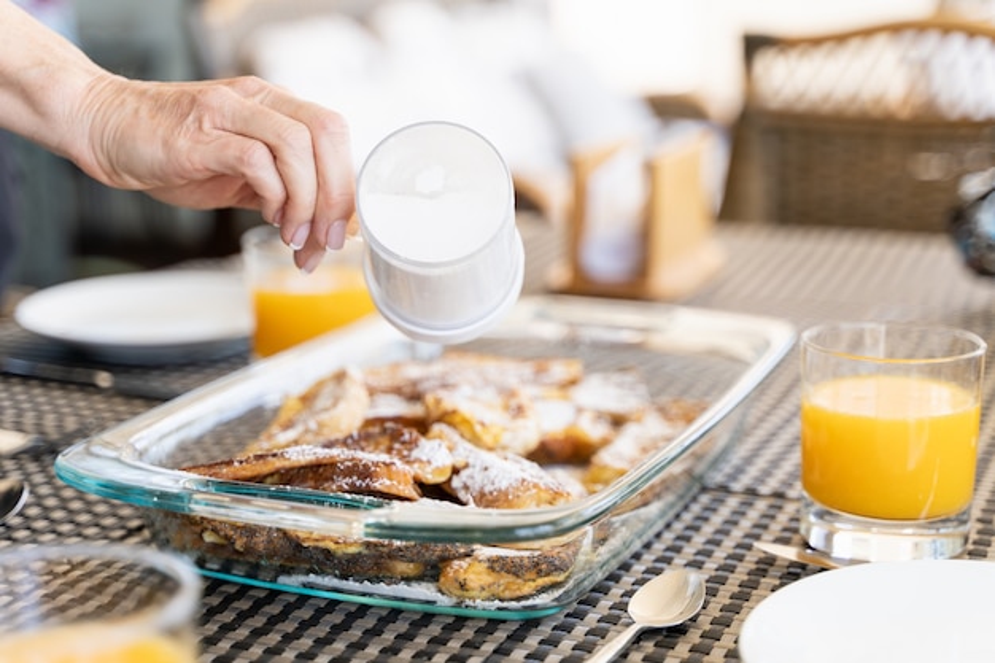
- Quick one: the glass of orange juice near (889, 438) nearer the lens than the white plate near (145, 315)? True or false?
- true
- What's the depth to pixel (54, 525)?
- 91.8 cm
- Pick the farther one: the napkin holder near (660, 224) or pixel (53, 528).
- the napkin holder near (660, 224)
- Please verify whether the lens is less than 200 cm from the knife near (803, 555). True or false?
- true
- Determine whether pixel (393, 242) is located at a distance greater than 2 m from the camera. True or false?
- false
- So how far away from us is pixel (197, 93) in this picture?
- 92.5 cm
